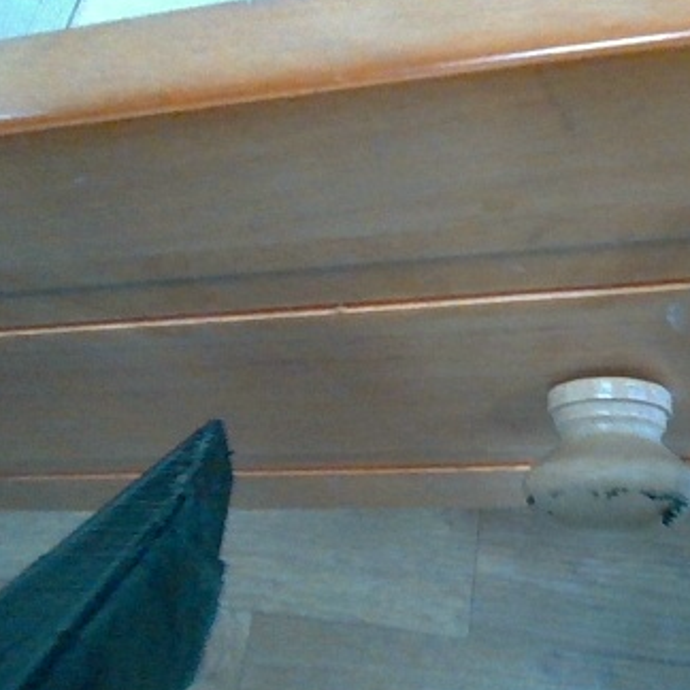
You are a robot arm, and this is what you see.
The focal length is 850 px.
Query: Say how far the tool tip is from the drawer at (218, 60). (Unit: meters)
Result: 0.055 m
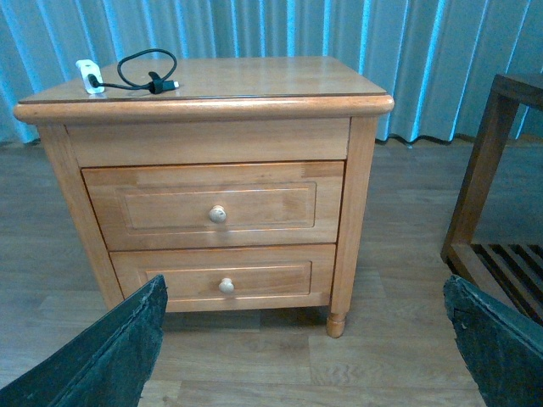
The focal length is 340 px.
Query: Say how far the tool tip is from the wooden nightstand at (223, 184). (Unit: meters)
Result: 0.401 m
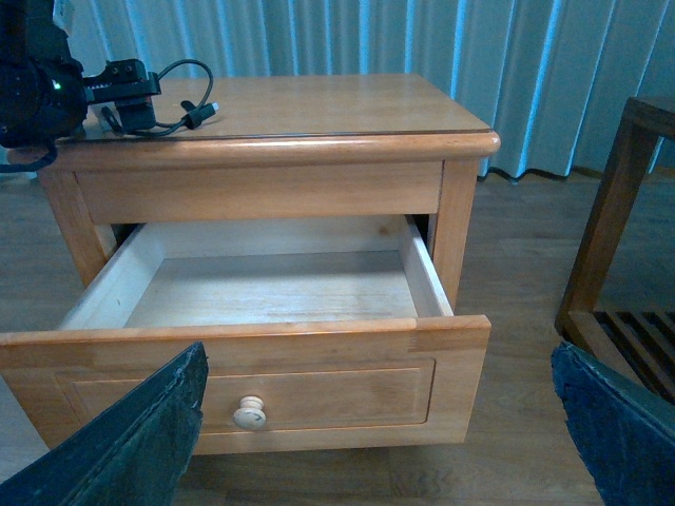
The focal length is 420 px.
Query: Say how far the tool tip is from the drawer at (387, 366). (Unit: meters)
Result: 0.236 m
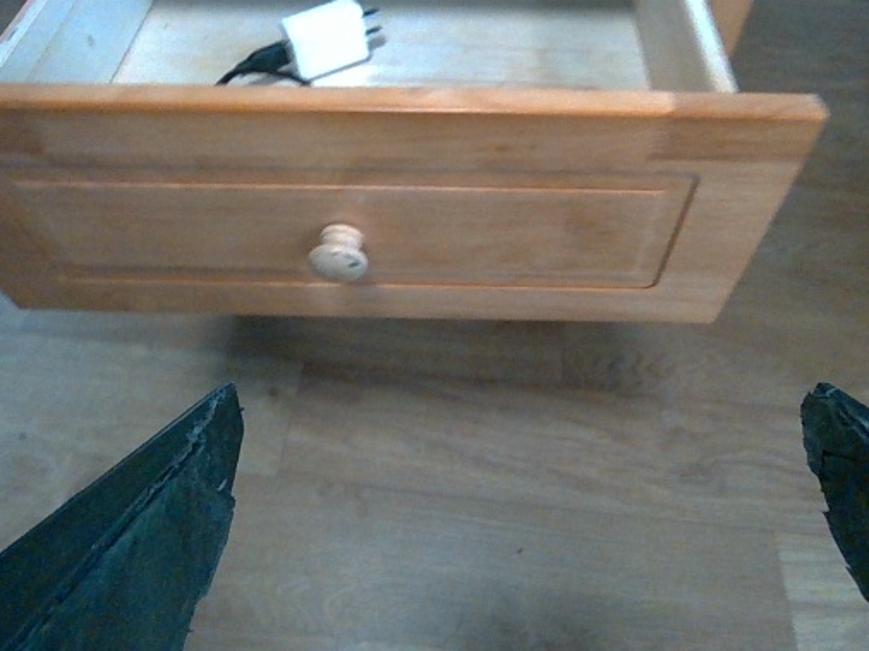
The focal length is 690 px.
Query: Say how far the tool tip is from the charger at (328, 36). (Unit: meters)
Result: 0.359 m
